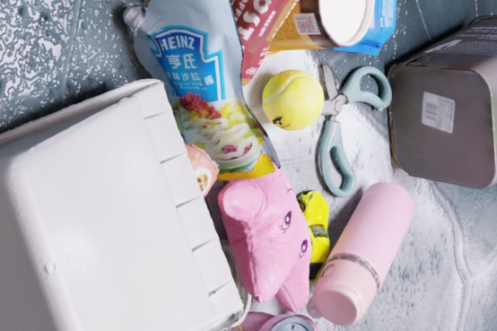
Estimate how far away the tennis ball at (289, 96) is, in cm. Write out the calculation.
Opposite edges: (261, 100), (324, 100)
Physical size across the view ≈ 6.6 cm
Apparent size = 324 - 261 = 63 px
Focal length ≈ 820 px
Depth = focal length × physical size / apparent size = 820 × 6.6 / 63 = 85.9 cm
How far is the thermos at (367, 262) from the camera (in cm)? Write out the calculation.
Opposite edges: (400, 185), (329, 321)
Physical size across the view ≈ 17.8 cm
Apparent size = √((400 - 329)² + (321 - 185)²) = 153 px
Depth = focal length × physical size / apparent size = 820 × 17.8 / 153 = 95.4 cm
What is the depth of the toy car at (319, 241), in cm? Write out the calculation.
Opposite edges: (302, 192), (315, 279)
Physical size across the view ≈ 10.1 cm
Apparent size = √((315 - 302)² + (279 - 192)²) = 88 px
Depth = focal length × physical size / apparent size = 820 × 10.1 / 88 = 94.1 cm
